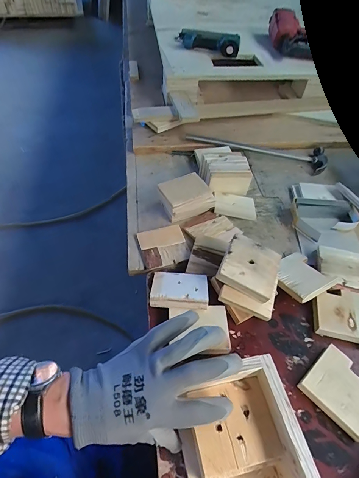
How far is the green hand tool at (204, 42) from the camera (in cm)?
91.8
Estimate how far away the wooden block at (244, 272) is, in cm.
48.3
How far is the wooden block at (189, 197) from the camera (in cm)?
61.3
